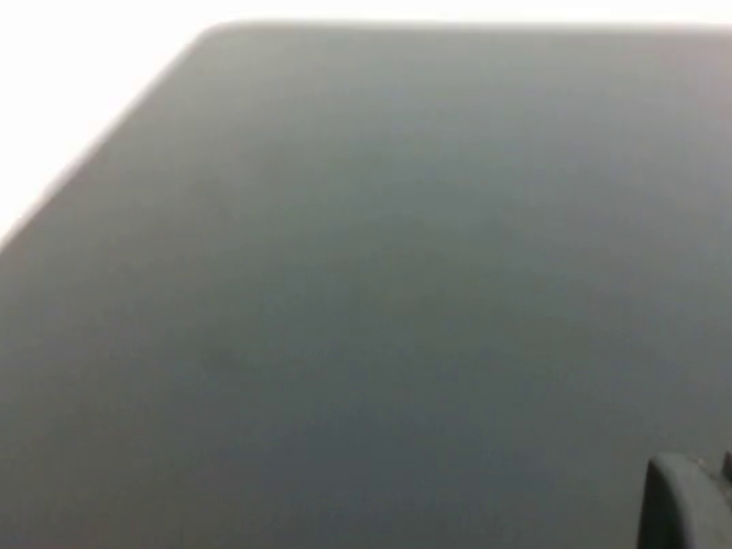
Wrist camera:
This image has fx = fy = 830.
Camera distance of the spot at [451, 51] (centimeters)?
49.4 centimeters.
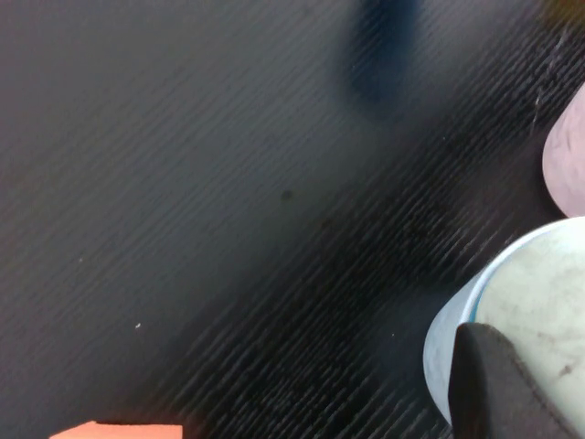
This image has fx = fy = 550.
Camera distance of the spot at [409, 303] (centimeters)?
22.3 centimeters.
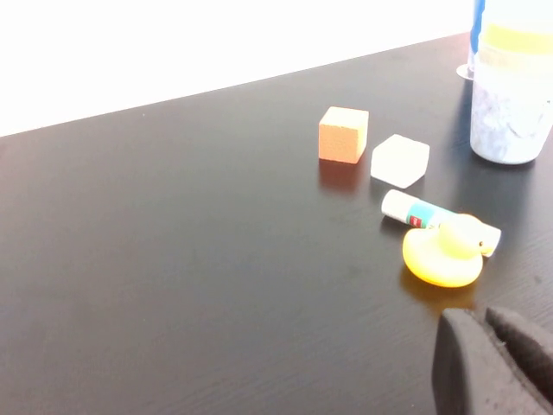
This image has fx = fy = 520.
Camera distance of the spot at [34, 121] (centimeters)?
56.0 centimeters.
